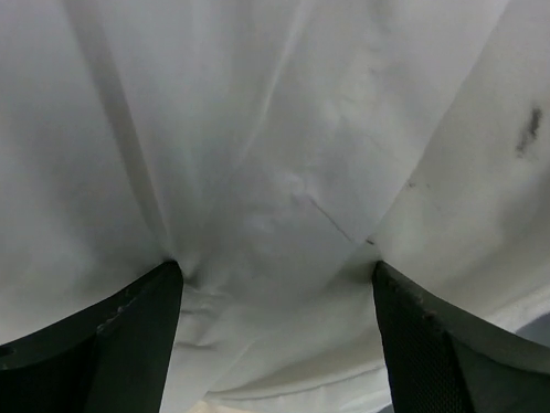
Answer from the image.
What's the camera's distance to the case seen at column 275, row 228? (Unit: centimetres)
12.9
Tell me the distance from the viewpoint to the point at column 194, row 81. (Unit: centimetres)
10.8
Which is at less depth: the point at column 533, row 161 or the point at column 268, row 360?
point at column 533, row 161
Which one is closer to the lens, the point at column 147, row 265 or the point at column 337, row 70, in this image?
point at column 337, row 70
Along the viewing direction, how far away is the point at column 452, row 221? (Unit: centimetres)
14.6
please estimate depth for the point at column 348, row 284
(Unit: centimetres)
14.7
